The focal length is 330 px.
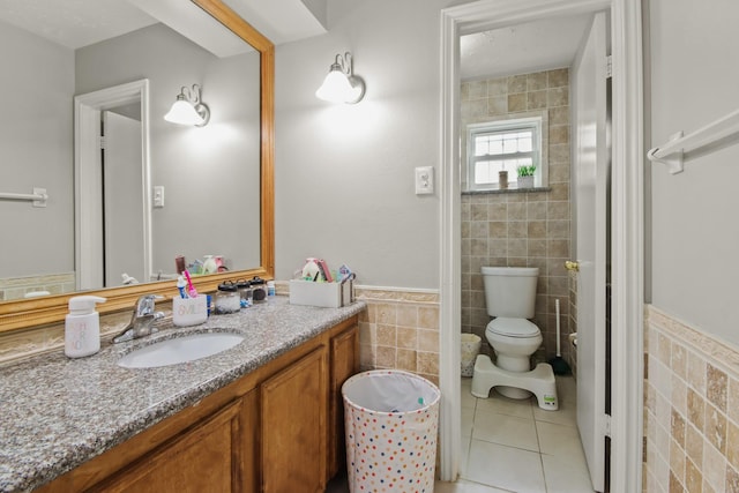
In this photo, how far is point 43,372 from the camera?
30.7 inches

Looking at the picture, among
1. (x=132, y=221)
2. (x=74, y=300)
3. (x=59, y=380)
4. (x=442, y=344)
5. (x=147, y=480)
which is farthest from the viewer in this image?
(x=442, y=344)

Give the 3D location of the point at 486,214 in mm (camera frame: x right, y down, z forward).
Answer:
(974, -269, 2756)

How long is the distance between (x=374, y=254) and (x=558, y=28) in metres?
1.84

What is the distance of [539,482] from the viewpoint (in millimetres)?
1486

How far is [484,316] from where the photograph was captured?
278 centimetres

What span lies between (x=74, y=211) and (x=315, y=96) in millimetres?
1117

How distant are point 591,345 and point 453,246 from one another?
0.78 metres

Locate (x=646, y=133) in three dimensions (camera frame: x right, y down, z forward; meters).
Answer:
(1.02, -0.42, 1.22)

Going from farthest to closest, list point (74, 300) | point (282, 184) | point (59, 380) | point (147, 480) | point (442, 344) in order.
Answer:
1. point (282, 184)
2. point (442, 344)
3. point (74, 300)
4. point (59, 380)
5. point (147, 480)

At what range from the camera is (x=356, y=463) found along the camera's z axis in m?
1.26

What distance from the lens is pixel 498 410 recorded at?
2072 mm

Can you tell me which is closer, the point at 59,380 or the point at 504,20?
the point at 59,380

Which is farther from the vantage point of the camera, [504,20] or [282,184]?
[282,184]

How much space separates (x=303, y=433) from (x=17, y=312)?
34.2 inches

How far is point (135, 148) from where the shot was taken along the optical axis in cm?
123

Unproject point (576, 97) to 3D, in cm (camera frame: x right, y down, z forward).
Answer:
(123, -88, 196)

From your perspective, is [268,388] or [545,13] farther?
[545,13]

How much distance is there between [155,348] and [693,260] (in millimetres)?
1601

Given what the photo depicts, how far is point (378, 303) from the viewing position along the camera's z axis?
156 centimetres

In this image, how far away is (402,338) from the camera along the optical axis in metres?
1.52

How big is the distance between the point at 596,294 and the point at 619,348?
0.75 ft

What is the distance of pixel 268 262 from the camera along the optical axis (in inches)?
69.1
